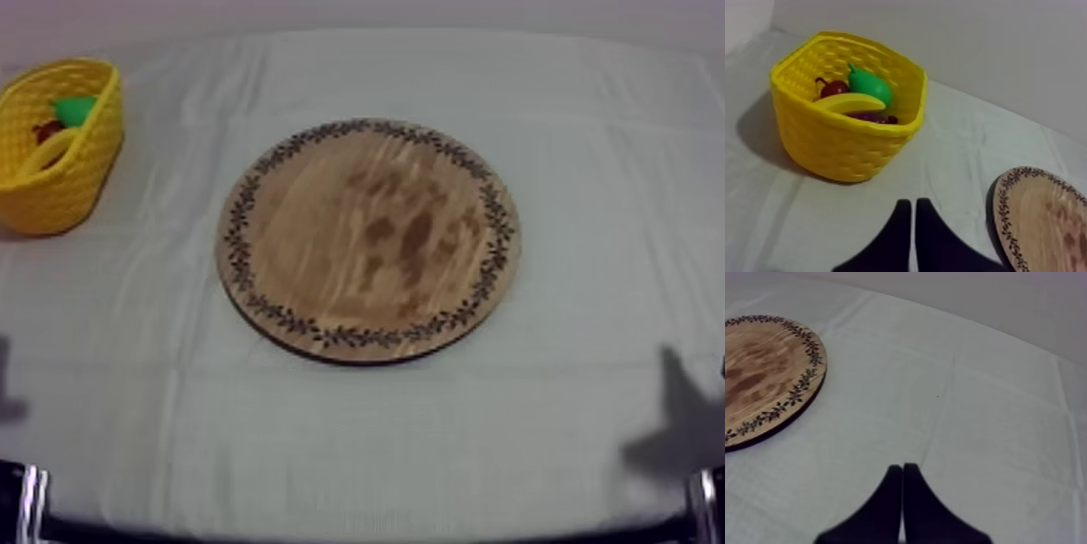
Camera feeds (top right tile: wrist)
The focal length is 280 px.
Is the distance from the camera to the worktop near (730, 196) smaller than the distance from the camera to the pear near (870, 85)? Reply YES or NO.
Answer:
YES.
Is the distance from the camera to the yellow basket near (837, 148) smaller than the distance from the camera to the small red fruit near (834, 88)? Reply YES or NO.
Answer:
YES.
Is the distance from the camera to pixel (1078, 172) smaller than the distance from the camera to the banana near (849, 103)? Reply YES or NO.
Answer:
NO.
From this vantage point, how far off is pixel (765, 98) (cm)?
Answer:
It's about 45.6 cm away.
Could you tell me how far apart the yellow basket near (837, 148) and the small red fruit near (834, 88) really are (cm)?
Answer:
Roughly 16.5 cm.
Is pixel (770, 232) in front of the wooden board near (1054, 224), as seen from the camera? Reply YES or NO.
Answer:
YES.
